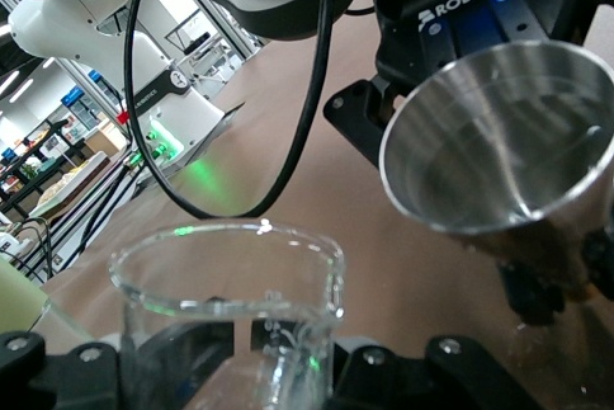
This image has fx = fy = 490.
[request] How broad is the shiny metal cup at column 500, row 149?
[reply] Best guess: 4.6 cm.
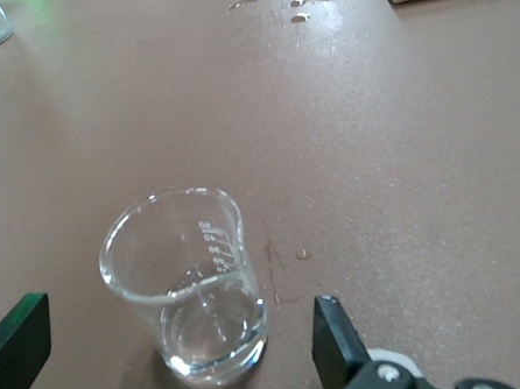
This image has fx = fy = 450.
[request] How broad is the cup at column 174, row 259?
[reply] Best guess: 5.2 cm.
